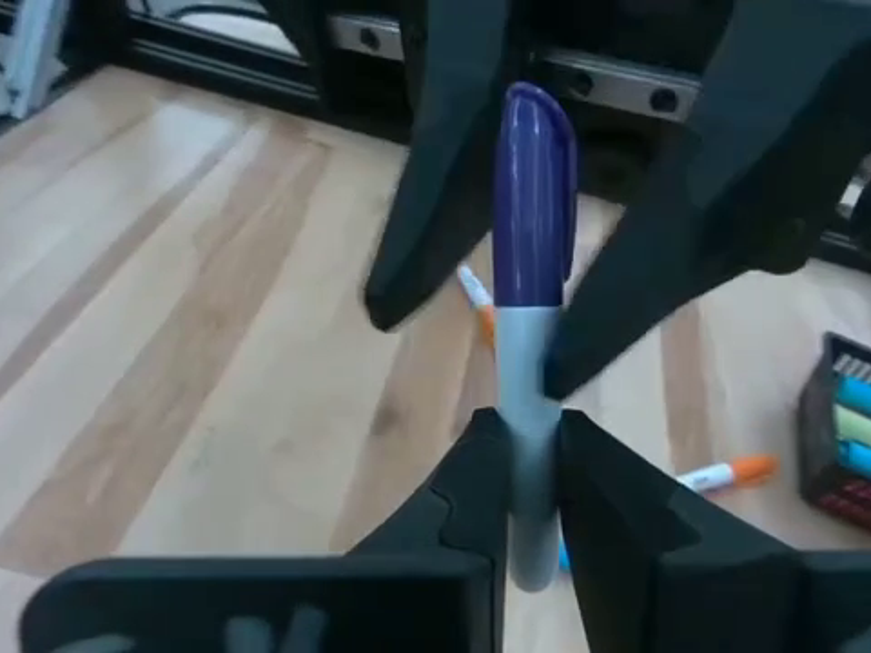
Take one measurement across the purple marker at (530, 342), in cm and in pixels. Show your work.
True span: about 8.5 cm
Edges: (522, 588), (539, 89)
Span in pixels = sqrt((539 - 522)^2 + (588 - 89)^2) = 499 px
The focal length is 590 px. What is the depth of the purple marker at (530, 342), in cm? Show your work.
Depth = focal length * true span / span in pixels = 590 * 8.5 / 499 = 10.1 cm
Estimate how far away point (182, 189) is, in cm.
42.1
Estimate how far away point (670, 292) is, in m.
0.095
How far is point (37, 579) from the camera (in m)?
0.239
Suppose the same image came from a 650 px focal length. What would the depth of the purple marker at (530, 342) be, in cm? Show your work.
Depth = focal length * true span / span in pixels = 650 * 8.5 / 499 = 11.1 cm
